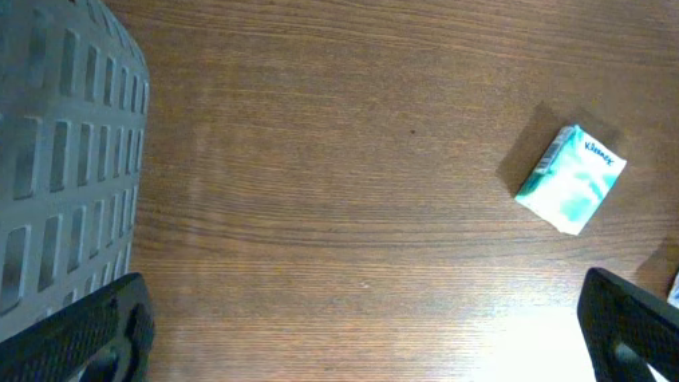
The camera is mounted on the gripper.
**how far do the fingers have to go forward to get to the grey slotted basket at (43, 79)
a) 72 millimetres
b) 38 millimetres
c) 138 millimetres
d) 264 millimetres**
a

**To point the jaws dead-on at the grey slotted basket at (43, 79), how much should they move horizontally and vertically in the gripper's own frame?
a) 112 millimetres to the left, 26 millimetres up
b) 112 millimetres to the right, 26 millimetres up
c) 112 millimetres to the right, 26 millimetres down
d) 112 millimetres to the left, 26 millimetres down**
a

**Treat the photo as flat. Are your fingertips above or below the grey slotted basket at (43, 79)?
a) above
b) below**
b

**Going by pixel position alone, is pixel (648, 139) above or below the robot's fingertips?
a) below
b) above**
b

